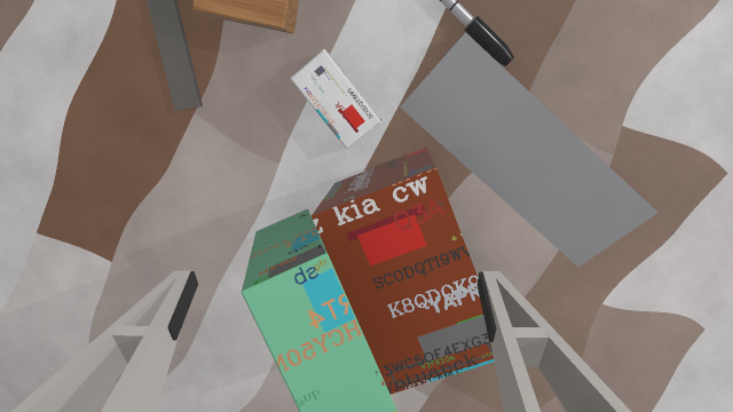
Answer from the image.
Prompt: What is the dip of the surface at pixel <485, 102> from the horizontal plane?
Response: 17 degrees

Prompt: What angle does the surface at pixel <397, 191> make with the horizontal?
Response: 0 degrees

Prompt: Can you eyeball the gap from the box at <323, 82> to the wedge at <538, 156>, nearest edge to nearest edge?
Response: 13 mm

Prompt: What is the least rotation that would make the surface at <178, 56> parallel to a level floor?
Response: 0 degrees

